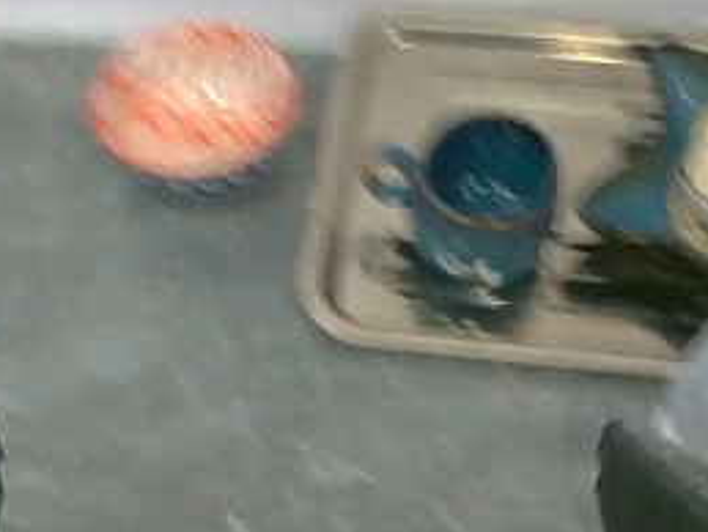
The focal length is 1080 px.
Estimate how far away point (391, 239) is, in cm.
61.7
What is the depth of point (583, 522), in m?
0.522
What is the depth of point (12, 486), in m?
0.542
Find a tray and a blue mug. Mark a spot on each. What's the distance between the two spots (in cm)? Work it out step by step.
Tray: pixel (610, 308), depth ~ 58.7 cm
Blue mug: pixel (484, 193), depth ~ 60.7 cm
Offset across the image ~ 9.3 cm
Depth offset = 60.7 - 58.7 = 2.0 cm
Total distance = sqrt(offset across the image**2 + depth offset**2) = sqrt(9.3**2 + 2.0**2) = 9.5 cm
